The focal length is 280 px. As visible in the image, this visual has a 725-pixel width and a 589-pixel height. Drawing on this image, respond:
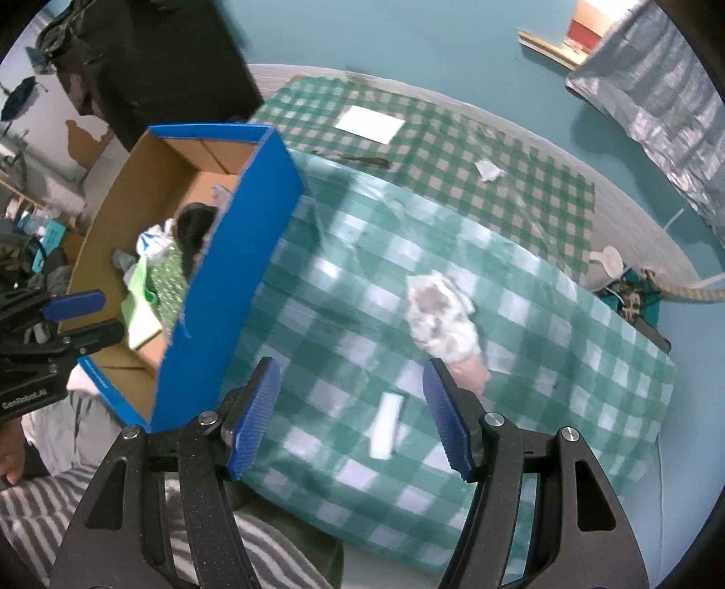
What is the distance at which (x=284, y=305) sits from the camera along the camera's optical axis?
0.959ft

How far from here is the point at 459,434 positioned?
0.073 metres

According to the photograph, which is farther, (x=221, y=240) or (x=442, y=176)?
(x=442, y=176)

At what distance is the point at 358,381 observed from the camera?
267 mm

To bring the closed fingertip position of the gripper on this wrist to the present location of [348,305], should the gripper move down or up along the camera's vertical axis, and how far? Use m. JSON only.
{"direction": "up", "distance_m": 0.024}

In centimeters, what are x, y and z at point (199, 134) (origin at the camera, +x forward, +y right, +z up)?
(24.9, -17.4, 18.2)

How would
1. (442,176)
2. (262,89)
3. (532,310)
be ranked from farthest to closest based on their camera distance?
1. (262,89)
2. (442,176)
3. (532,310)

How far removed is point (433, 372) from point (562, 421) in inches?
10.44

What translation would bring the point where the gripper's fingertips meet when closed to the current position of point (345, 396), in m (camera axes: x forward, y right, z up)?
(0.136, -0.007, -0.066)

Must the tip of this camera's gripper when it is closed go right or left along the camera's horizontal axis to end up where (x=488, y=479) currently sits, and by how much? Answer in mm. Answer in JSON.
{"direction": "right", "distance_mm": 33}

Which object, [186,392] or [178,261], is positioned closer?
[186,392]

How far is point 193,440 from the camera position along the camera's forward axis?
62 millimetres

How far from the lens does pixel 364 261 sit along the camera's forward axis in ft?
0.959

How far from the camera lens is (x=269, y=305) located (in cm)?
29.4

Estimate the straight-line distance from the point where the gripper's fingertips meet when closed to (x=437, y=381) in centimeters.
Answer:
4.4

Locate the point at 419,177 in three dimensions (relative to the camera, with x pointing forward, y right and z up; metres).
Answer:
(0.660, 0.176, 0.297)

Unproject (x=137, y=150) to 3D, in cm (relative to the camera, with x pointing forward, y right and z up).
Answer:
(25.4, -28.4, 19.0)

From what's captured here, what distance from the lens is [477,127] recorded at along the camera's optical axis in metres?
0.670

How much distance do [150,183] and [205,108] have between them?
0.838m

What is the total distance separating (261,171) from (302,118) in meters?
0.739

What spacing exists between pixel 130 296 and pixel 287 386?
27.8cm

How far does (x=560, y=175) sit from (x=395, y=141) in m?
0.522

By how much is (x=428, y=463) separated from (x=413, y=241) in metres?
0.235

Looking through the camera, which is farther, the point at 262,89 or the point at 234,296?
the point at 262,89

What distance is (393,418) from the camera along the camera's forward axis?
251 mm

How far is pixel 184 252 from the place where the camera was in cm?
23.6

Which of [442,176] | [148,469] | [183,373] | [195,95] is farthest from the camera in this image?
[195,95]
